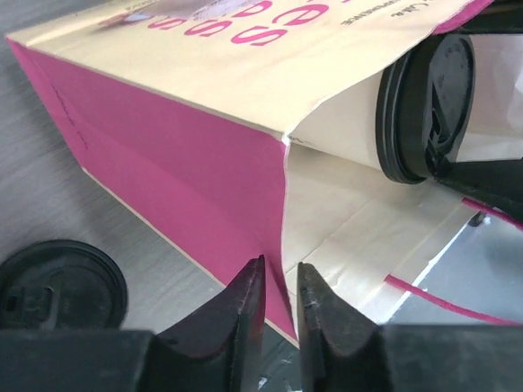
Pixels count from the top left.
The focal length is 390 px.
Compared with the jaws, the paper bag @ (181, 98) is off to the left.
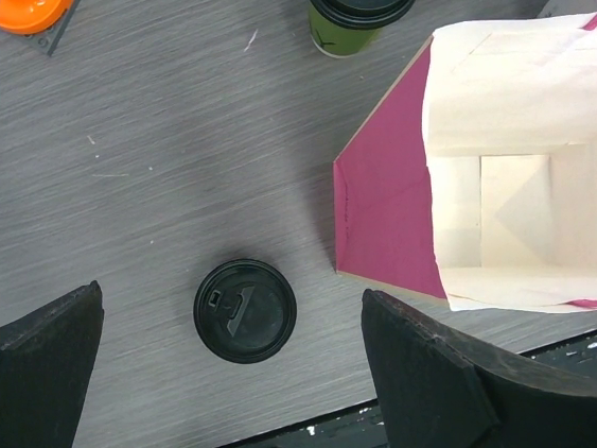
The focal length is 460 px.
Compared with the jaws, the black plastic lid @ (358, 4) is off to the right.
